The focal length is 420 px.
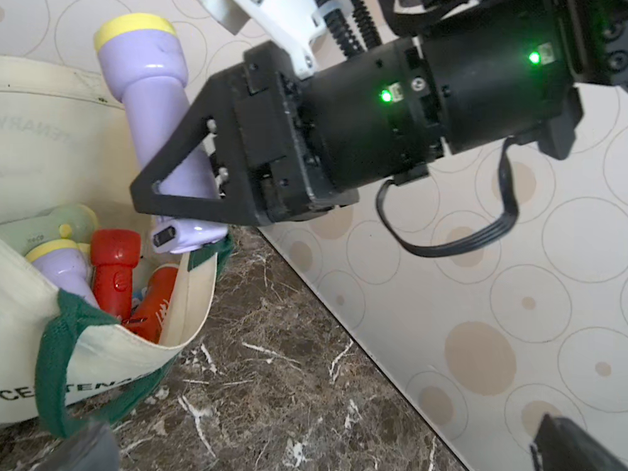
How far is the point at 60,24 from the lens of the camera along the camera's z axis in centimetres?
49.4

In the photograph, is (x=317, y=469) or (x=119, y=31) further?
(x=317, y=469)

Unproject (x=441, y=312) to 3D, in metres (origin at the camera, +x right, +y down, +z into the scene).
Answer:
(0.201, 0.111, 0.666)

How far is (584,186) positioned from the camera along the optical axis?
20.78 inches

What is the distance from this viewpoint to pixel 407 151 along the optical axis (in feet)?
0.58

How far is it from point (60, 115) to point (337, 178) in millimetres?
372

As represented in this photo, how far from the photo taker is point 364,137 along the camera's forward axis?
0.18 metres

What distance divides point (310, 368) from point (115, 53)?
462 mm

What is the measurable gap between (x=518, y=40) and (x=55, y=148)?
1.477 feet

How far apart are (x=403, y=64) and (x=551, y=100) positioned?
5.9 centimetres

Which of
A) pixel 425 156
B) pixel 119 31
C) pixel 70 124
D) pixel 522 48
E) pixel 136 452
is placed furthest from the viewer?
pixel 70 124

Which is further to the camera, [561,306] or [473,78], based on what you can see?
[561,306]

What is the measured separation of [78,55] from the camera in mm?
531

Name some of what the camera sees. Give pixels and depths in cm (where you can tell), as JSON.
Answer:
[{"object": "red plastic flashlights", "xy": [114, 264], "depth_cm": 41.2}, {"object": "pale green flashlight", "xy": [53, 229]}]

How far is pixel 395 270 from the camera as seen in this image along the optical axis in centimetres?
70.4

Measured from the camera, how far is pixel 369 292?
0.74 m

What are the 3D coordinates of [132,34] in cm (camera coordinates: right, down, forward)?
(-9.6, -10.1, 22.2)

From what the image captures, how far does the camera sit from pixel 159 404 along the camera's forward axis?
453 millimetres
